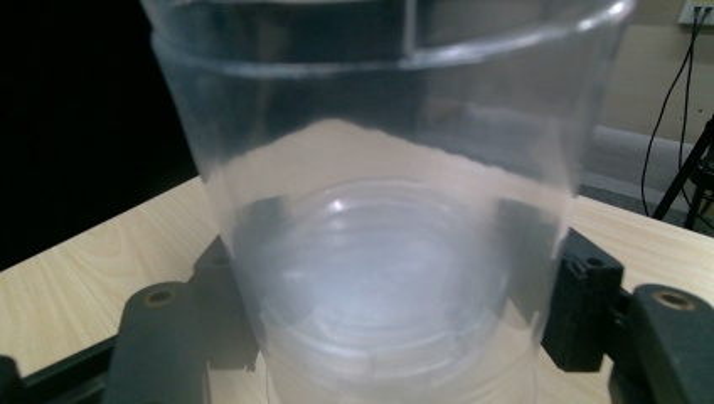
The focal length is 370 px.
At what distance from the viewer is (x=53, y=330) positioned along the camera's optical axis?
0.292 metres

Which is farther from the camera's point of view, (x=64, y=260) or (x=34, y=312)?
(x=64, y=260)

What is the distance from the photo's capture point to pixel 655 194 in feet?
4.357

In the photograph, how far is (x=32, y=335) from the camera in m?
0.290

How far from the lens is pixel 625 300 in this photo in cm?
7.1

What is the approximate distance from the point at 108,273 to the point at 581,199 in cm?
46.2

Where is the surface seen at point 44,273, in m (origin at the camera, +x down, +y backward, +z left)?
(0.069, -0.348, 0.299)

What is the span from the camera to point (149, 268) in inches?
13.37

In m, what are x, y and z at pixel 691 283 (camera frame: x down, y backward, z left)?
(0.062, -0.273, -0.251)

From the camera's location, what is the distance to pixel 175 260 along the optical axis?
346 millimetres

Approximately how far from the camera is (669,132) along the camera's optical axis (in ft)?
3.996

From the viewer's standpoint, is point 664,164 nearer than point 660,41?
No

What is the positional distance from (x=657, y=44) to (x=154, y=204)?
146.3 cm

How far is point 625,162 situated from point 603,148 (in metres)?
0.088

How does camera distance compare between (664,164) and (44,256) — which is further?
(664,164)

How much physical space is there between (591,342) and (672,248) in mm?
316

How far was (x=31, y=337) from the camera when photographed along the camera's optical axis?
289mm

